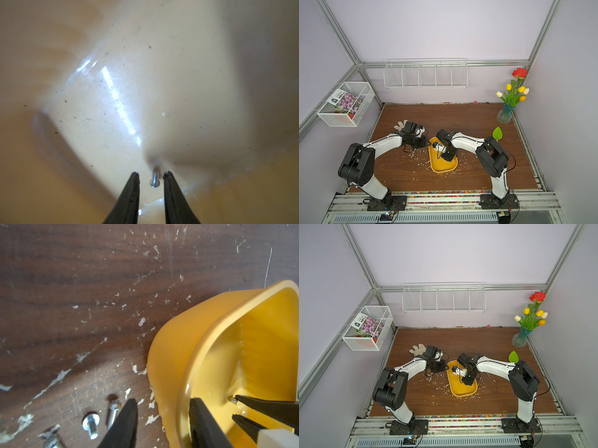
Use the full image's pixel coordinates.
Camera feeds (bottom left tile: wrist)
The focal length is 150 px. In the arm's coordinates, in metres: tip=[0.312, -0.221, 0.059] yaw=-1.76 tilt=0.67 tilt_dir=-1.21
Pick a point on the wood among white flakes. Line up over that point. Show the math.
Wood among white flakes: at (142, 321)
Where the gripper would land: (161, 406)
Error right in the picture ≈ 0.010 m (measured in the arm's xy plane; from this camera angle, the point appears left of the landing spot)
Error up in the picture ≈ 0.044 m
Picture right, in the arm's axes = (cos(yaw), sin(yaw)) = (cos(-1.76), sin(-1.76)) = (-0.188, -0.982)
Picture up, in the arm's axes = (-sin(yaw), cos(yaw)) = (0.982, -0.188)
Move = error right * picture right + error up * picture up = 0.010 * (-0.188, -0.982) + 0.044 * (0.982, -0.188) = (0.041, -0.018) m
Target = tip + move = (0.312, -0.221) + (0.041, -0.018) = (0.353, -0.239) m
Distance to move = sqrt(0.041^2 + (-0.018)^2) = 0.045 m
Lined up already (within 0.02 m)? 0.045 >= 0.02, so no
